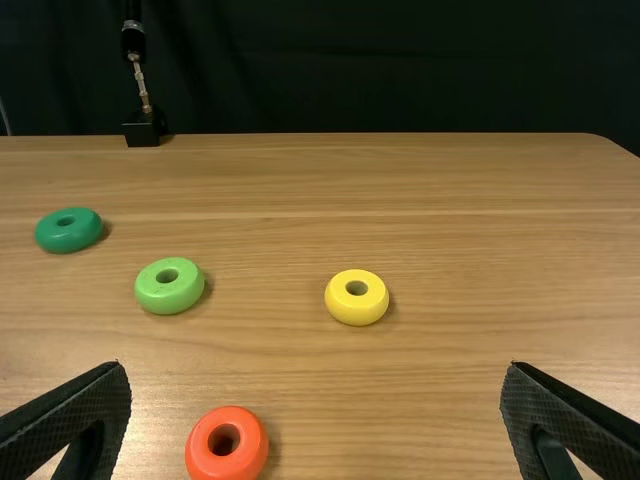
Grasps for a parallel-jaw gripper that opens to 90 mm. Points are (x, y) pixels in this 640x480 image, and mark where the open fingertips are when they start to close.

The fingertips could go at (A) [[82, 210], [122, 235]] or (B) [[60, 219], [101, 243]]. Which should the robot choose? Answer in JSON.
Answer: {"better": "B", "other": "slips"}

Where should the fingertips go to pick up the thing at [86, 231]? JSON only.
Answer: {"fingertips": [[26, 250], [113, 221]]}

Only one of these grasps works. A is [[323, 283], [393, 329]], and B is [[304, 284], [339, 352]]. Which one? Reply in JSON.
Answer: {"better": "A", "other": "slips"}

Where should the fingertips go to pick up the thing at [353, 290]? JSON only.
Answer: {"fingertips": [[312, 299], [400, 309]]}

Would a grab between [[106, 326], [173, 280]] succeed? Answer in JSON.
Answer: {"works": false, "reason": "finger_hits_object"}

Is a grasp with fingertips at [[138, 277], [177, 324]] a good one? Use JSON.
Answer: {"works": true}

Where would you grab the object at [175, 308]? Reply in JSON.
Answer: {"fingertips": [[123, 307], [217, 278]]}

